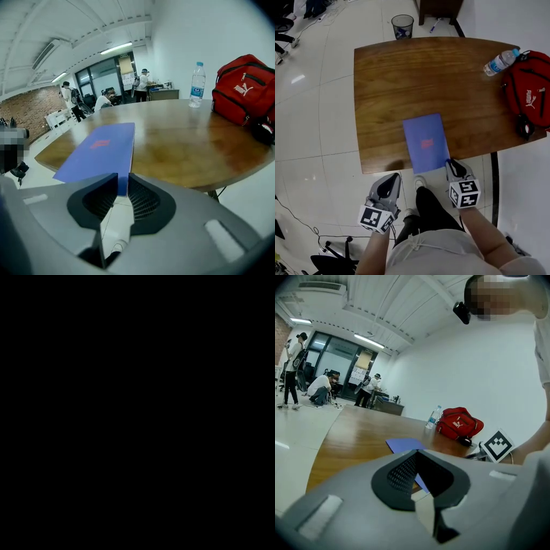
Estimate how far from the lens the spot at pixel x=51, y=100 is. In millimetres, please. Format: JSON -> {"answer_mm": 2744}
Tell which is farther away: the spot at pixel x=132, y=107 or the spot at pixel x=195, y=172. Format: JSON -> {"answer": "spot at pixel x=132, y=107"}
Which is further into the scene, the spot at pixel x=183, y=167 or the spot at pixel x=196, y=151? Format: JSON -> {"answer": "spot at pixel x=196, y=151"}
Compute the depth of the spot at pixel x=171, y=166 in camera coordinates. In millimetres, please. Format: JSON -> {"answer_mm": 133}
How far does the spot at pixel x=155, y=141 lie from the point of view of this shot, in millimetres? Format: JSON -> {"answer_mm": 190}
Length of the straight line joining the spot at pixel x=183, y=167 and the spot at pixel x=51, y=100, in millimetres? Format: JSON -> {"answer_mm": 5862}
